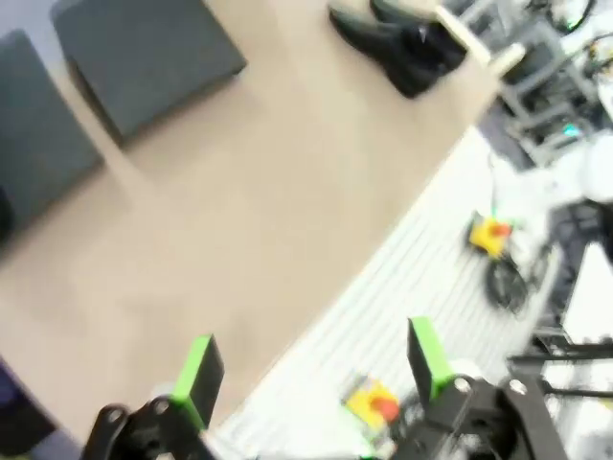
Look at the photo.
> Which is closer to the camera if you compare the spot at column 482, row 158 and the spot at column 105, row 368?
spot at column 105, row 368
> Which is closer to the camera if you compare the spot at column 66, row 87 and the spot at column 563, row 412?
spot at column 66, row 87
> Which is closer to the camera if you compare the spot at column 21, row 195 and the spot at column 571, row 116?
spot at column 21, row 195
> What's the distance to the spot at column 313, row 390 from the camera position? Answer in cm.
60.7
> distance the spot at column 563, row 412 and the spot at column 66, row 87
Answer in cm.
140.7
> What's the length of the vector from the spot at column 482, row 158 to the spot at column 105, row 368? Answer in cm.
100.2
